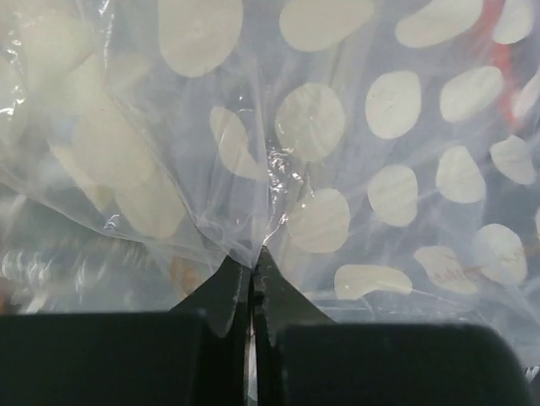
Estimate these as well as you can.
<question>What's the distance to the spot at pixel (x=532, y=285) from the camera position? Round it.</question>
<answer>About 27 cm.</answer>
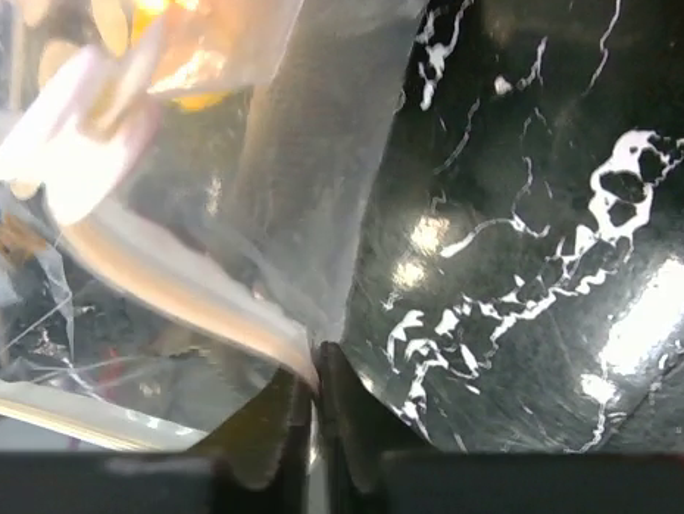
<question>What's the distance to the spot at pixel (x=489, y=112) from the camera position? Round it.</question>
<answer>About 25 cm.</answer>
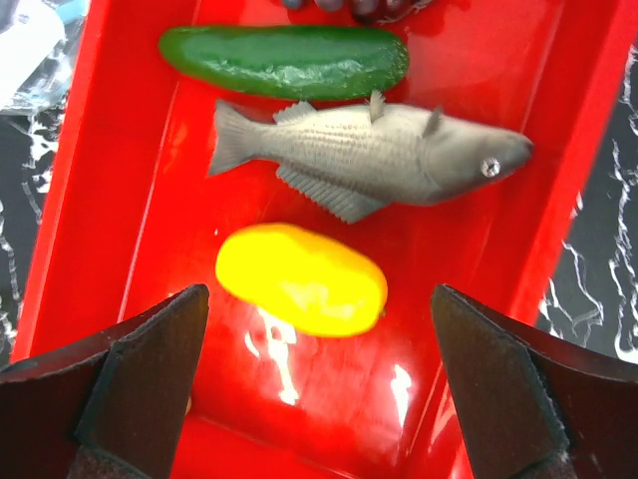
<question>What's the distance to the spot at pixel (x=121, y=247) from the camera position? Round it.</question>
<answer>About 30 cm.</answer>
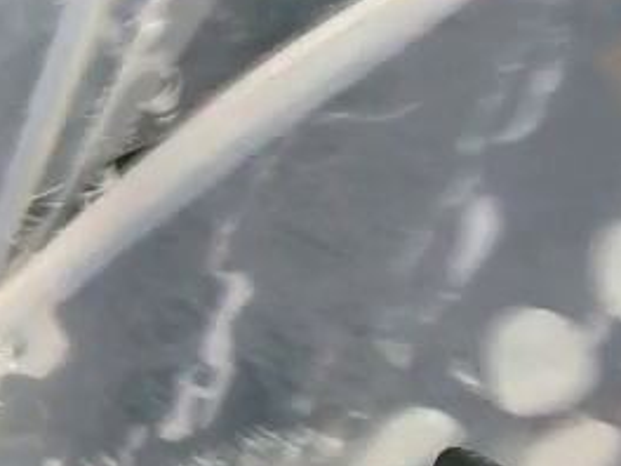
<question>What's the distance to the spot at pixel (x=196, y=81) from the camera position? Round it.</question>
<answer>About 26 cm.</answer>
